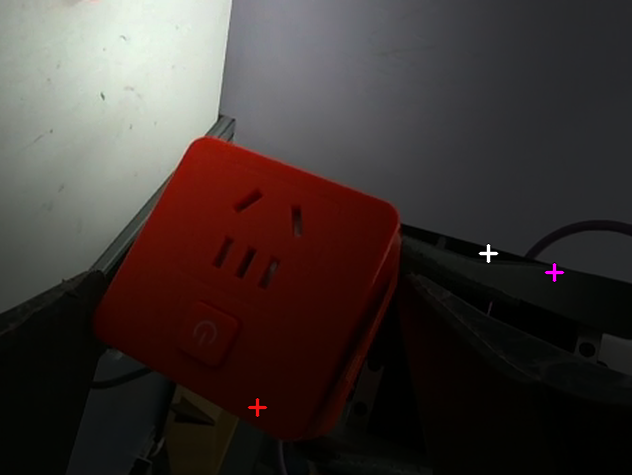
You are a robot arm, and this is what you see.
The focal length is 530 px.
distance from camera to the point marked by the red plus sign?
0.115 meters
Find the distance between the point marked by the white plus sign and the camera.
0.222 meters
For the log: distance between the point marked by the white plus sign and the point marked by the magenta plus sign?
0.026 meters
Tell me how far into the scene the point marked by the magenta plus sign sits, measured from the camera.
0.205 meters
